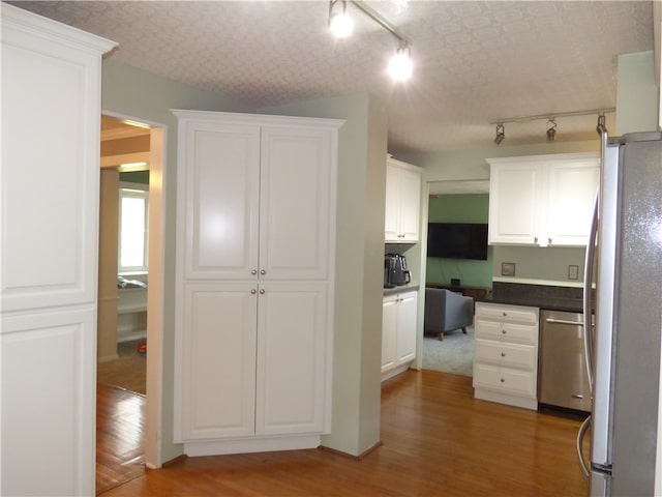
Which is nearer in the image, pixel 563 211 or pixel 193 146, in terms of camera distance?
pixel 193 146

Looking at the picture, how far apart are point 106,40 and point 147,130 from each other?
187cm

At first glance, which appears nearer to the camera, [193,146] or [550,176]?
[193,146]

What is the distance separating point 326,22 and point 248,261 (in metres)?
1.55

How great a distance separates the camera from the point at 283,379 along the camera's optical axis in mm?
3205

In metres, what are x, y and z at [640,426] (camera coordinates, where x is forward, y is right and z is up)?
(1.47, 0.93, -0.53)

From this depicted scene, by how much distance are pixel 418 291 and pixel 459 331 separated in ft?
7.81

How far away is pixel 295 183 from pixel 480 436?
2294 millimetres

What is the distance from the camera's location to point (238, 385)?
3.15m

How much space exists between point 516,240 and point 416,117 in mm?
1601

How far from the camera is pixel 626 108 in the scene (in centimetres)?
227

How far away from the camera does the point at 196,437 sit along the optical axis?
122 inches

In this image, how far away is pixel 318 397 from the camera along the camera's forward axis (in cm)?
326

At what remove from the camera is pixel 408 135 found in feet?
14.4

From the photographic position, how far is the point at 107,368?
16.9 ft

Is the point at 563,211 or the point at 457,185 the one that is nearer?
the point at 563,211

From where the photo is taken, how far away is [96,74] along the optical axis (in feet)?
6.46

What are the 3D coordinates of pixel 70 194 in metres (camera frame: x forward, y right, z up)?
(1.91, -1.01, 0.21)

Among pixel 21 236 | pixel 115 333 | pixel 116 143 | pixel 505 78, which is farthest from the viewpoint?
pixel 115 333

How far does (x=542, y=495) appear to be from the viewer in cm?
281

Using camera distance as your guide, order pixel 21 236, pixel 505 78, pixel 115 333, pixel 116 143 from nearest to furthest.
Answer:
1. pixel 21 236
2. pixel 505 78
3. pixel 116 143
4. pixel 115 333

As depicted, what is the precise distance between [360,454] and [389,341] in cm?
173

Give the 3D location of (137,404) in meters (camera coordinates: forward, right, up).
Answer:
(4.12, -1.63, -1.31)
